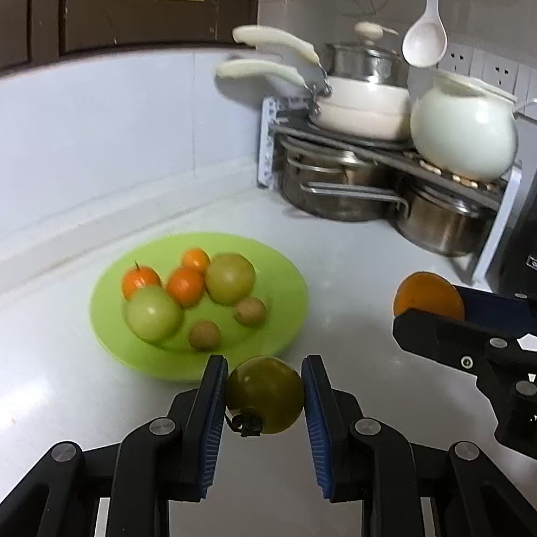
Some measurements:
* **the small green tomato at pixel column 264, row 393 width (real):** 1.1 inches
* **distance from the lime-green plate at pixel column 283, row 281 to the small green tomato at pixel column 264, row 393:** 9.9 inches
